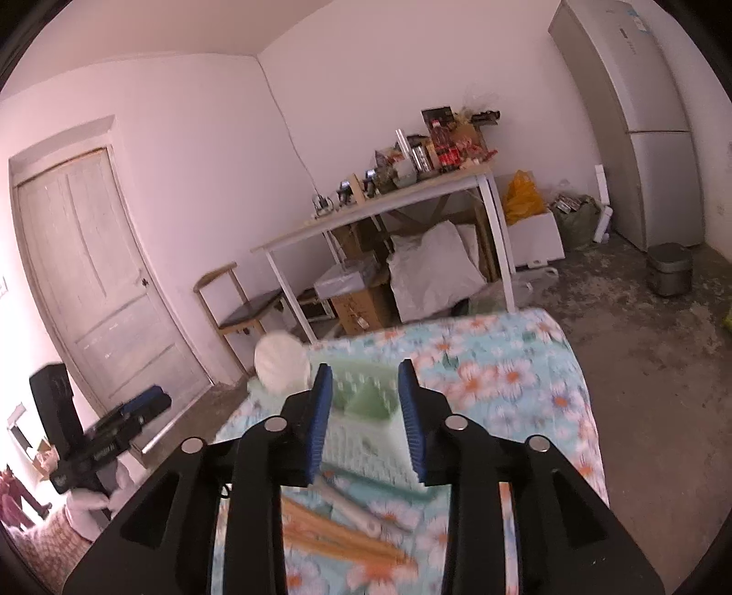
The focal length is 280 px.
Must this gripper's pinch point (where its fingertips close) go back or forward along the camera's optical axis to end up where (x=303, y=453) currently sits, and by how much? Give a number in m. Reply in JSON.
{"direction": "back", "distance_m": 0.058}

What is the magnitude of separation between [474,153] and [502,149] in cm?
41.6

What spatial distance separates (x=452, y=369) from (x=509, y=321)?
13.5 centimetres

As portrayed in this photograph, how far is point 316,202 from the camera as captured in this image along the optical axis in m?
1.796

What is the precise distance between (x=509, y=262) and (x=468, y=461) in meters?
1.608

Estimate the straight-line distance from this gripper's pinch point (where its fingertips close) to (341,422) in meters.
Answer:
0.096

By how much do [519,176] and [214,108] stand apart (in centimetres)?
241.1

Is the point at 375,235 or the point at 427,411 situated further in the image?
the point at 375,235

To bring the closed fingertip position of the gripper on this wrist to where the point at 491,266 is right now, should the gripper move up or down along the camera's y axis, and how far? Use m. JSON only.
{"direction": "up", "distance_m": 0.253}

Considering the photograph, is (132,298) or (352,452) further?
(132,298)

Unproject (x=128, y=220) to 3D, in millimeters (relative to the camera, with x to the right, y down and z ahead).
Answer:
(-1508, -527, 1288)

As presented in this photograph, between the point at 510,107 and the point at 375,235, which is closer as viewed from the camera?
the point at 510,107

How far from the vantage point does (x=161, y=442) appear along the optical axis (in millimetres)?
1290

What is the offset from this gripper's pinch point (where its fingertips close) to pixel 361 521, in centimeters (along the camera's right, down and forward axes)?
(-0.2, 18.5, 9.3)

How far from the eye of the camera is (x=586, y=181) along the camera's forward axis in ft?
4.638

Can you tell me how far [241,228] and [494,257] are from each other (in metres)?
1.759

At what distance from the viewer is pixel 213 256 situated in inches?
67.39

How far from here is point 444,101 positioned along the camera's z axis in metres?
1.636

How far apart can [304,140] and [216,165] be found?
0.955 m

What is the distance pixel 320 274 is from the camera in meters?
2.515

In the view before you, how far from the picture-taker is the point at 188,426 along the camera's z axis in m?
1.380

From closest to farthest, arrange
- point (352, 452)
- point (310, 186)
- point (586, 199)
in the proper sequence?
point (352, 452), point (586, 199), point (310, 186)

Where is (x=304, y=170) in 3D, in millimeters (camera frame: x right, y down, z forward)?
(-573, -1300, 2509)

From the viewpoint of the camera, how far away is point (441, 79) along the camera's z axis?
1.550 m

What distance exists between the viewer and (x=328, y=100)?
6.631ft

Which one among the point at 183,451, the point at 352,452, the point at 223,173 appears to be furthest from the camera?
the point at 223,173

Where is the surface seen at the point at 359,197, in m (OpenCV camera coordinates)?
(-0.016, -0.529, 1.352)
